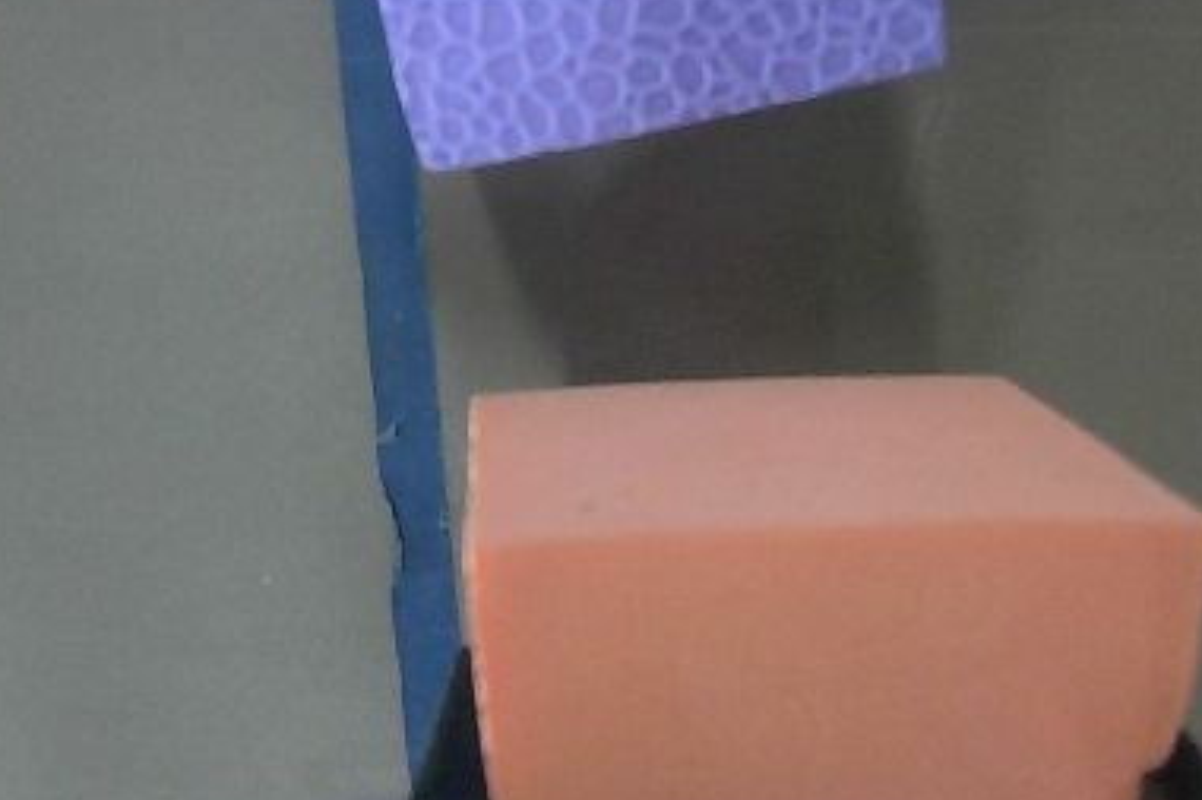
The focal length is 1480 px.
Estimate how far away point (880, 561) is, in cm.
12.2
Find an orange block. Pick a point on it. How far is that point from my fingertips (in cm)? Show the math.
Where the fingertips would meet: pixel (796, 714), depth ≈ 15.9 cm
Orange block: pixel (836, 652), depth ≈ 12.3 cm
Forward = object depth − fingertip depth = 12.3 − 15.9 = -3.6 cm
Right of the fingertips ≈ 0.1 cm
Down from the fingertips ≈ -1.4 cm
Distance = √(forward² + right² + down²) = √((-3.6)² + 0.1² + (-1.4)²) = 3.9 cm
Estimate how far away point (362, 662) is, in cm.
24.1
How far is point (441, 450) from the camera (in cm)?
23.4
